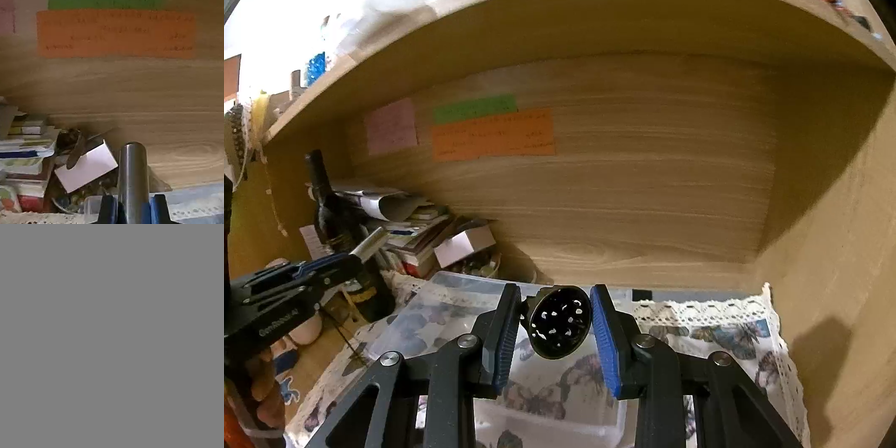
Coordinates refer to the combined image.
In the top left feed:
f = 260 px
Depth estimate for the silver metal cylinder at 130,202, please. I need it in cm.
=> 11.5 cm
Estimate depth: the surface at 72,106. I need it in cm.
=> 35.4 cm
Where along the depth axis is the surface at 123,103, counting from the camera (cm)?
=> 35.8 cm
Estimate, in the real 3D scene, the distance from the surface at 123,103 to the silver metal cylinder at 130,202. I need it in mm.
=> 249 mm
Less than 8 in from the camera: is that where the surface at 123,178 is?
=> yes
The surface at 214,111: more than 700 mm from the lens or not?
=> no
